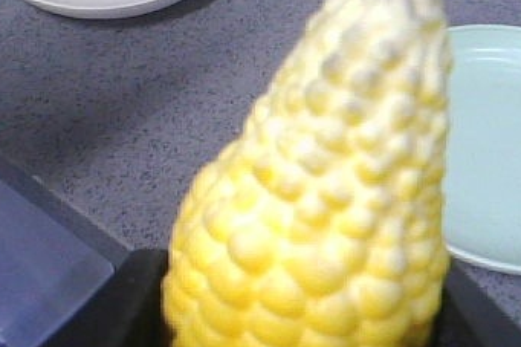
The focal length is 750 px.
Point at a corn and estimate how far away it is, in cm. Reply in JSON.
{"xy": [301, 289], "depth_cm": 9.1}
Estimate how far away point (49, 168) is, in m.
0.488
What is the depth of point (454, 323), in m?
0.094
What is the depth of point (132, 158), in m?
0.493
